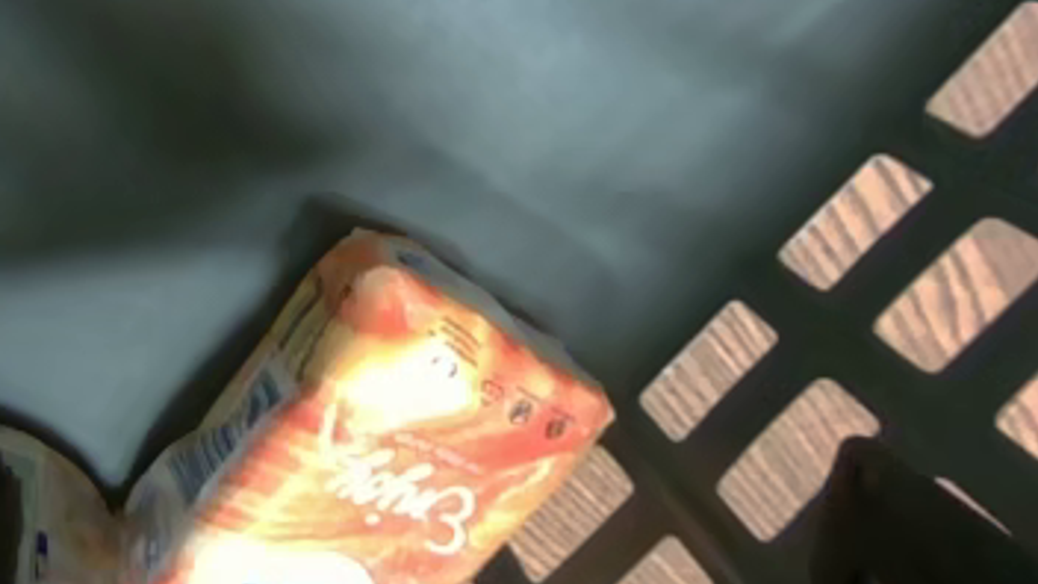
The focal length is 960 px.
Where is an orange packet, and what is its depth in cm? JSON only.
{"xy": [405, 420], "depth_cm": 15.4}
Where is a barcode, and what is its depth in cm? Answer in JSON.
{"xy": [210, 449], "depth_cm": 16.3}
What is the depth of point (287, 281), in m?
0.170
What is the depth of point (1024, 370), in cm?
13.5
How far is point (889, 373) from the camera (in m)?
0.149
